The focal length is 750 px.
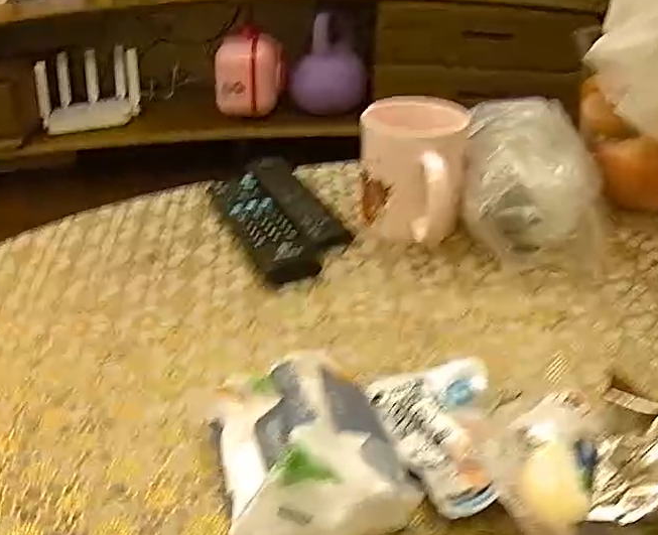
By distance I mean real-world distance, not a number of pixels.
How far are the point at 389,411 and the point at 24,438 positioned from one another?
0.214 meters

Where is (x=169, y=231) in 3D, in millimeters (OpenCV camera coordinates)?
(-132, -32, 617)

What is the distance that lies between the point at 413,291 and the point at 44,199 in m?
1.477

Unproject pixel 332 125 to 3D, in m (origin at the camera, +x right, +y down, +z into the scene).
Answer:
(0.000, -0.329, 1.732)

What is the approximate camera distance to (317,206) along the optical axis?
2.011 feet

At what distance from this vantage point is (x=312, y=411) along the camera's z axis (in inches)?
13.19

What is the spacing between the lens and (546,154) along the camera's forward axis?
0.555 m

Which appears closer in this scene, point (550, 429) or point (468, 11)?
point (550, 429)

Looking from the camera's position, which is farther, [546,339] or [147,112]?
[147,112]

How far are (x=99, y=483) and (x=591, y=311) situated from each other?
344mm

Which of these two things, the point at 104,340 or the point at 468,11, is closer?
the point at 104,340

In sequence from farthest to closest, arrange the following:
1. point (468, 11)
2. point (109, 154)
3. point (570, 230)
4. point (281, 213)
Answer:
point (109, 154)
point (468, 11)
point (281, 213)
point (570, 230)

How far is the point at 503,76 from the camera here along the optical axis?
5.503 feet

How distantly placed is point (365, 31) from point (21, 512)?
1536 millimetres

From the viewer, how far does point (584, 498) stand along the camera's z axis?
300 millimetres

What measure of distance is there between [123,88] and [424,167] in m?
1.488

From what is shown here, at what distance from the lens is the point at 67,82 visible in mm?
1825

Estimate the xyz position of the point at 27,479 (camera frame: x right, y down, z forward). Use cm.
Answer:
(-17.0, 10.8, 38.2)

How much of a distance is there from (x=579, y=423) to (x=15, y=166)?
1.904m

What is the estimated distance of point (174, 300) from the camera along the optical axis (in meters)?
0.526

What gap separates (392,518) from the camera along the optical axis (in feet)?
1.082

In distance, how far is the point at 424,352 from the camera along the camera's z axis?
1.543 feet

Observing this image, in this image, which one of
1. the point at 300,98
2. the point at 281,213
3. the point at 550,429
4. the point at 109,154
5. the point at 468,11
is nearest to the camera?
the point at 550,429
